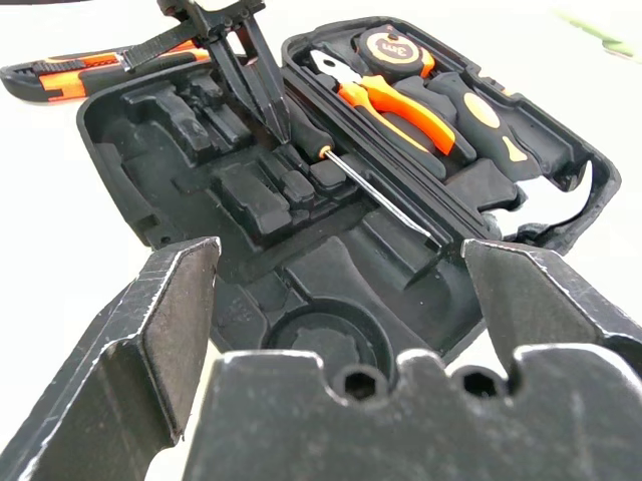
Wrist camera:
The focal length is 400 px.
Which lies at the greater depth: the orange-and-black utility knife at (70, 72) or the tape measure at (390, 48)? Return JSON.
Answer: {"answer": "tape measure"}
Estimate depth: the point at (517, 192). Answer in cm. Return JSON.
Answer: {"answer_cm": 25.3}
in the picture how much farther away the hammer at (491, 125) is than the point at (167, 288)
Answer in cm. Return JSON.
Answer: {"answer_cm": 20.7}
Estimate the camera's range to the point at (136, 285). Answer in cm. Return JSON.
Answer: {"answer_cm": 7.1}
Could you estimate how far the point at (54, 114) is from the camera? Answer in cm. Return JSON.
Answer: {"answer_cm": 26.6}
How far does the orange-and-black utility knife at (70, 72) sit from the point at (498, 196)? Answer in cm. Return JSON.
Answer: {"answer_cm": 29.9}
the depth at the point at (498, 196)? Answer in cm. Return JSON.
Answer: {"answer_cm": 24.6}
